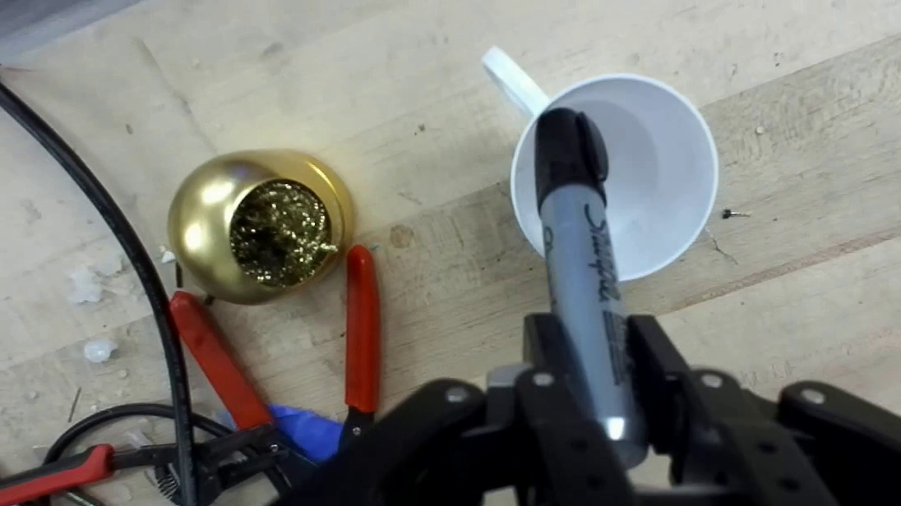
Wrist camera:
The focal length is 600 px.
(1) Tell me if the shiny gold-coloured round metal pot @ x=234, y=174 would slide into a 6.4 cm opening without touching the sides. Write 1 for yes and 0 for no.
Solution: 0
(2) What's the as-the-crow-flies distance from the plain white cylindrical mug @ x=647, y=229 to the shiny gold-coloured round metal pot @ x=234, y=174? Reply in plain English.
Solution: It's about 16.5 cm.
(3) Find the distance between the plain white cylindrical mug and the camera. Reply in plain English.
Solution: 23.3 cm, roughly.
